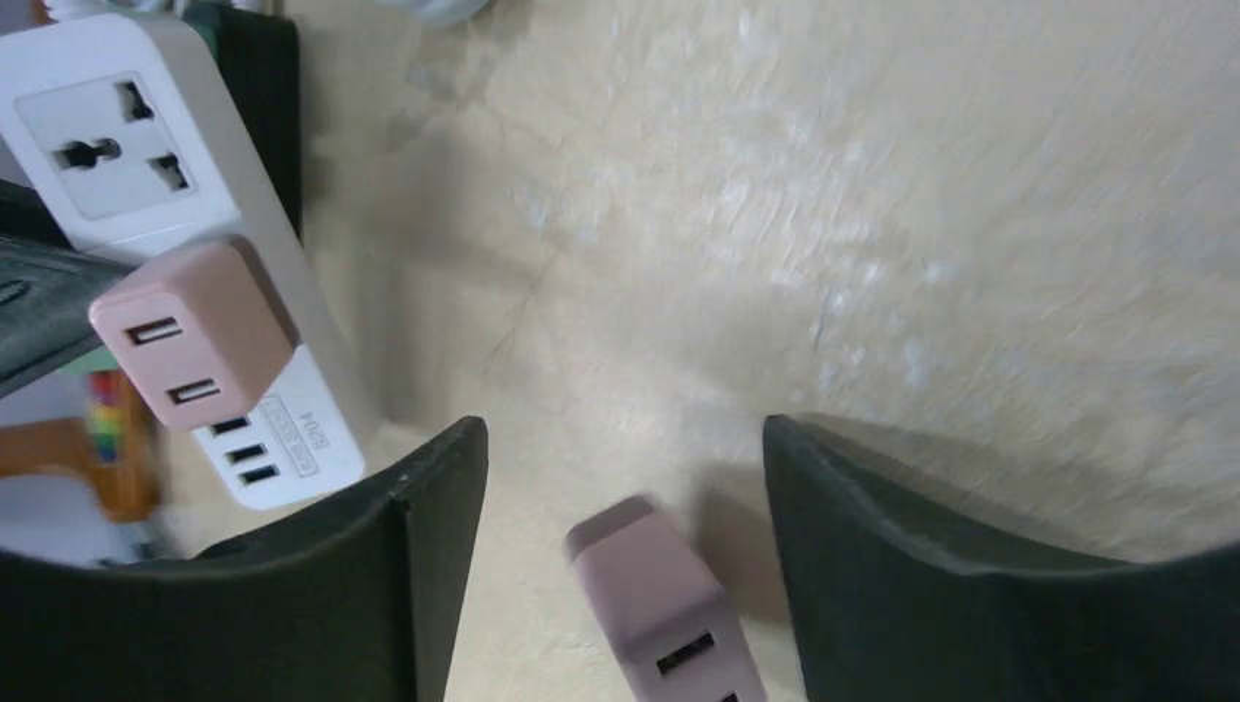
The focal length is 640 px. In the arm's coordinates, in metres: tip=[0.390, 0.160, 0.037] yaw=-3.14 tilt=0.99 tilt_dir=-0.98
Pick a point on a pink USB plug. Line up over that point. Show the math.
Pink USB plug: pixel (183, 321)
Spot straight below the gripper: (689, 409)
Error right in the picture ≈ -0.091 m
Error up in the picture ≈ 0.024 m
Picture right, in the arm's axes = (cos(yaw), sin(yaw)) = (cos(-3.14), sin(-3.14)) = (-1.000, -0.002)
Picture up, in the arm's axes = (-sin(yaw), cos(yaw)) = (0.002, -1.000)
Move = error right × picture right + error up × picture up = -0.091 × (-1.000, -0.002) + 0.024 × (0.002, -1.000) = (0.091, -0.024) m
New position = tip + move = (0.390, 0.160) + (0.091, -0.024) = (0.481, 0.136) m
Length of the move = √(0.091² + (-0.024)²) = 0.094 m
Lined up before moving (within 0.02 m)? 0.094 ≥ 0.02, so no
